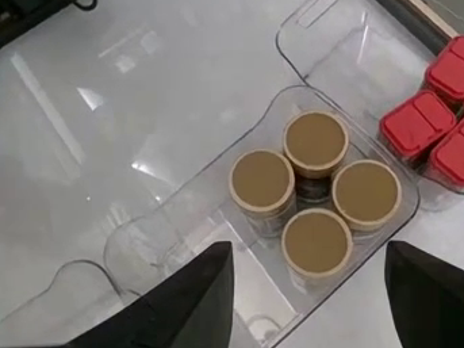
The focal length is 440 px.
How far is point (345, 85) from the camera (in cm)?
53.6
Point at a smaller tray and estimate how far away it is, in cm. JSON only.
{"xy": [198, 218], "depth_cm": 49.8}
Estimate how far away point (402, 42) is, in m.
0.548
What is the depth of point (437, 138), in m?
0.416
